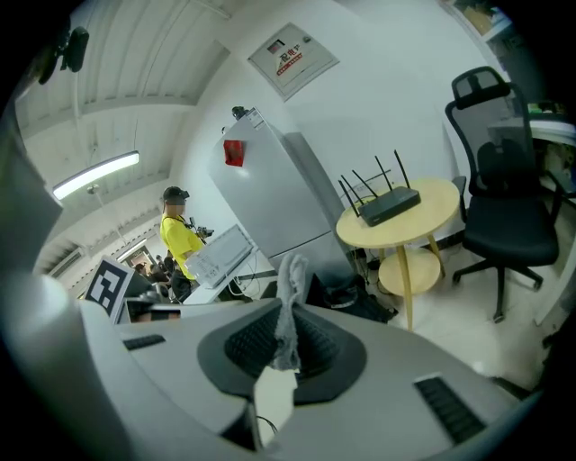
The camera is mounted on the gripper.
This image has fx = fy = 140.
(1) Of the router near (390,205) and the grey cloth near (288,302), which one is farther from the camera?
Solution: router
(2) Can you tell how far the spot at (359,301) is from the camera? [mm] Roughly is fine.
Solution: 698
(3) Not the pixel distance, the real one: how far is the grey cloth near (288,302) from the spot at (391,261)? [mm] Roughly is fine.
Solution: 1015
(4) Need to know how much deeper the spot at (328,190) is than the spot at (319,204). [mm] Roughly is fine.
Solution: 226
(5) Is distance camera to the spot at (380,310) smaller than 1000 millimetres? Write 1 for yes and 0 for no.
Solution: 1
